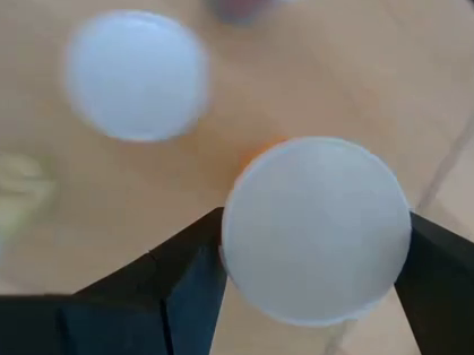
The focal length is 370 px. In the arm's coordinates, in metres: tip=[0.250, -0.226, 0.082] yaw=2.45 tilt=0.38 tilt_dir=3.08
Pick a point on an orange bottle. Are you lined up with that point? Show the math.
Orange bottle: at (316, 231)
Where the gripper would land: (309, 222)
Error right in the image ≈ -0.008 m
Error up in the image ≈ 0.005 m (measured parallel to the ground, though from here the point appears below the landing spot)
Image right, in the arm's axes = (cos(yaw), sin(yaw)) = (cos(2.45), sin(2.45)) = (-0.770, 0.638)
Image up, in the arm's axes = (-sin(yaw), cos(yaw)) = (-0.638, -0.770)
Move = error right * image right + error up * image up = -0.008 * (-0.770, 0.638) + 0.005 * (-0.638, -0.770) = (0.003, -0.009) m
New position = tip + move = (0.250, -0.226) + (0.003, -0.009) = (0.253, -0.235) m
Length of the move = sqrt(0.003^2 + (-0.009)^2) = 0.009 m
Lined up (within 0.02 m)? 0.009 < 0.02, so yes
